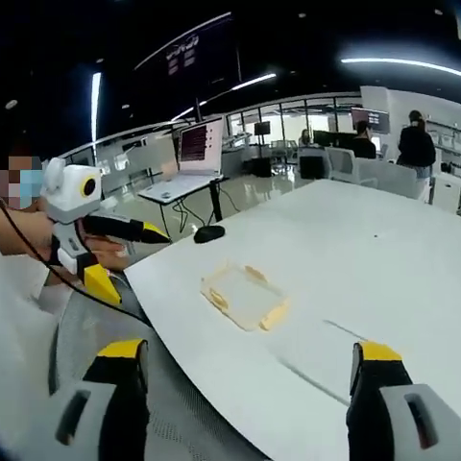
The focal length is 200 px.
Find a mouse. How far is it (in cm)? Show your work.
Pixel: (205, 234)
Endpoints: (194, 237), (224, 227)
Span in pixels = √((224 - 194)² + (237 - 227)²) = 32 px
True span ≈ 10.0 cm
Depth = focal length × true span / span in pixels = 200 × 10.0 / 32 = 62.5 cm
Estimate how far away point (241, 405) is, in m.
0.207
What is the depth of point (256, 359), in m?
0.270
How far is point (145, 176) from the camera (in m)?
4.561
